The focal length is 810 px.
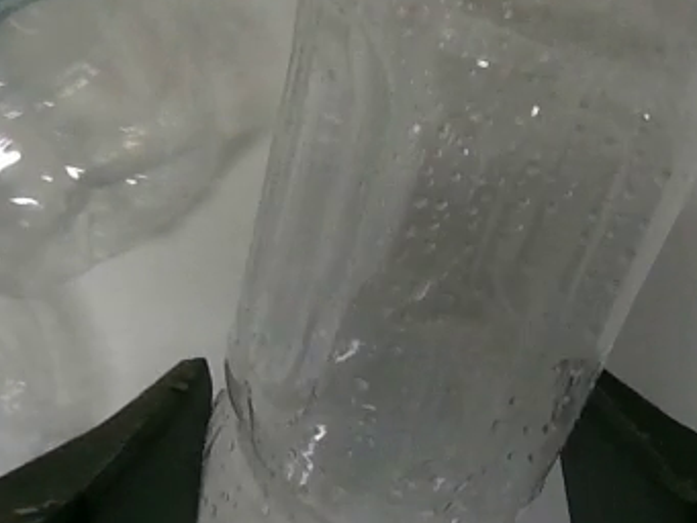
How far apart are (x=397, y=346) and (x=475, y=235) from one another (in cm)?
2.2

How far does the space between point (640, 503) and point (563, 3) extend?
2.76 inches

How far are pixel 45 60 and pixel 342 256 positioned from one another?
0.100 meters

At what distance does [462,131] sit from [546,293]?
3.0 centimetres

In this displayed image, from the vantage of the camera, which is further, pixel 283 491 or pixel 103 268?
pixel 103 268

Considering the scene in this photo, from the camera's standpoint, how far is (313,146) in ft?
0.417

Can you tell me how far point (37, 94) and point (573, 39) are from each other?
0.128m

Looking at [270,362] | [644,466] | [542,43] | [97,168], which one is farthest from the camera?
[97,168]

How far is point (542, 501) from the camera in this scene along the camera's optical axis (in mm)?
175

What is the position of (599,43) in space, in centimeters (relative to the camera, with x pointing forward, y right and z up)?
(11.7, 3.7, 3.2)

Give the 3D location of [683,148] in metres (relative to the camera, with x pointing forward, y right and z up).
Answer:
(0.124, 0.053, 0.018)

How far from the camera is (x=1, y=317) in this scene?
0.205m

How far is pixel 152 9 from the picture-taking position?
0.172m

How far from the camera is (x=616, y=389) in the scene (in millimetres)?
121

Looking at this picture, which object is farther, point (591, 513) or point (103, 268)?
point (103, 268)

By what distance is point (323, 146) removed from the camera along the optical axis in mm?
126

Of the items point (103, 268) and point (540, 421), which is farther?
point (103, 268)

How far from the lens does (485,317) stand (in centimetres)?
12.8

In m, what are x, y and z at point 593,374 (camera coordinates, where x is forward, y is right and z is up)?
(0.134, 0.042, -0.019)

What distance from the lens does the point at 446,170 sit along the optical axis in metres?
0.121

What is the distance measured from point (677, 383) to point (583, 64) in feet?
0.225

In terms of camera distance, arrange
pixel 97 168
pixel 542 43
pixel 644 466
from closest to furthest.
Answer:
1. pixel 644 466
2. pixel 542 43
3. pixel 97 168

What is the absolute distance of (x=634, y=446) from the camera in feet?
0.320
